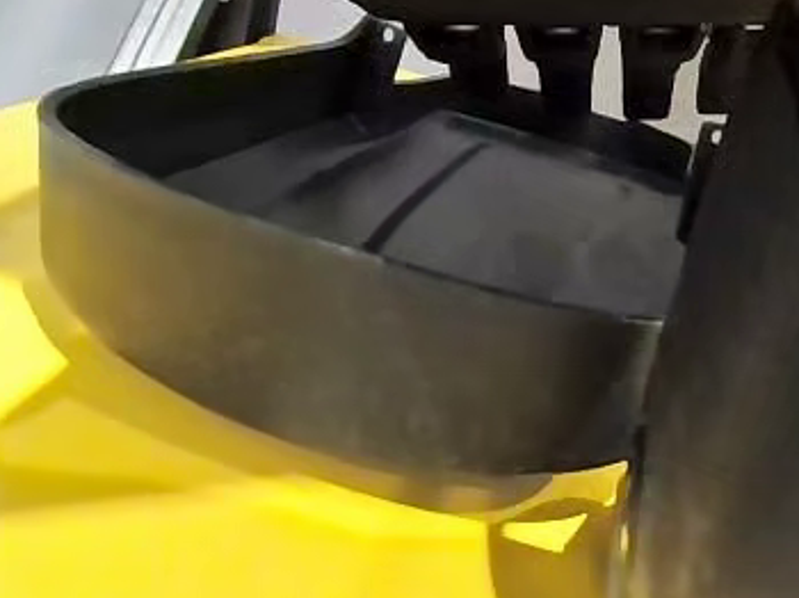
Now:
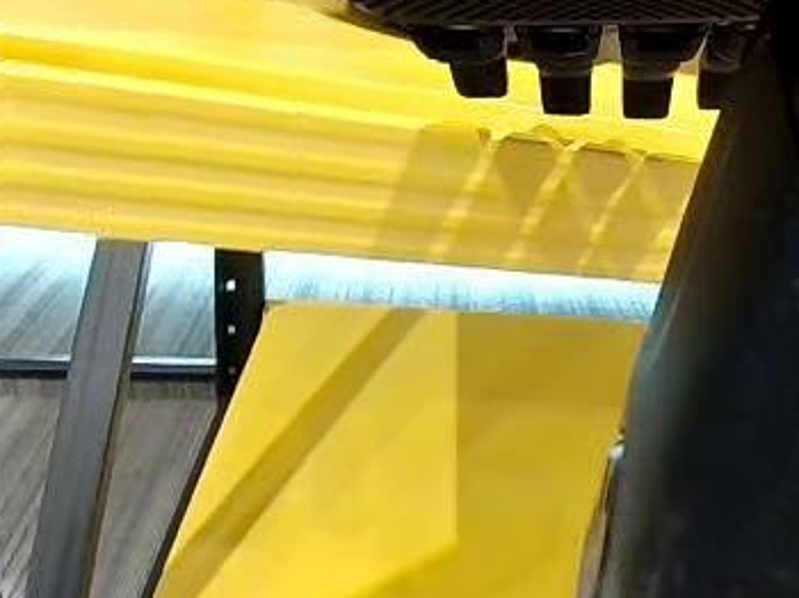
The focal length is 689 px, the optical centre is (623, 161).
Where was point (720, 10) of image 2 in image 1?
on the gripper
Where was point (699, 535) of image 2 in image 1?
on the gripper
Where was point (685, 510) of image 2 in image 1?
on the gripper
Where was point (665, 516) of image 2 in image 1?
on the gripper
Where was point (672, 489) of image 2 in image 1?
on the gripper
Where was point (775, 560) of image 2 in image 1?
on the gripper
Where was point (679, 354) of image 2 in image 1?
on the gripper
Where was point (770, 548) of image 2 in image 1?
on the gripper
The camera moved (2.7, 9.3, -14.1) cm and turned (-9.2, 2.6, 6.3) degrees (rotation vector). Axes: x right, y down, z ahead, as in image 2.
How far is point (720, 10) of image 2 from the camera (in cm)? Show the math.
Same point in image 1: it moves with the camera, so can't triangulate
Estimated depth: about 7.5 cm
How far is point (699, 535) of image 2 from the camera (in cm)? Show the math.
Same point in image 1: it moves with the camera, so can't triangulate
Estimated depth: about 7.1 cm
